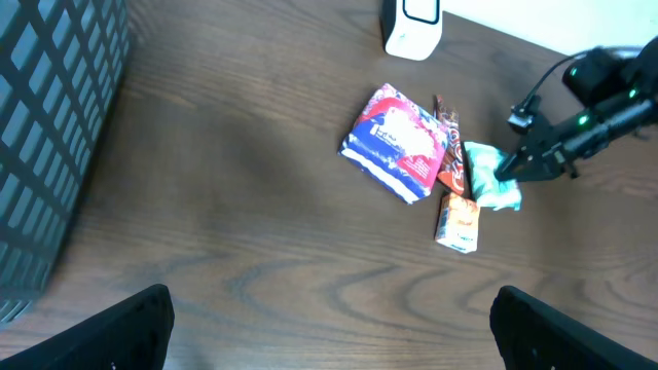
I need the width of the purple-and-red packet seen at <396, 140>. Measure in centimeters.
I'd say 13.6 cm.
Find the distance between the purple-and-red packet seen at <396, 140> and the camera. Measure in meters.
About 0.464 m from the camera.
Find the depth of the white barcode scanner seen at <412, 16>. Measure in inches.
It's about 20.6 in away.
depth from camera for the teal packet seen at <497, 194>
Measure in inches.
Close to 20.2 in.
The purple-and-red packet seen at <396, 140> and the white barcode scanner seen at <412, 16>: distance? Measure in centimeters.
That's roughly 21.6 cm.
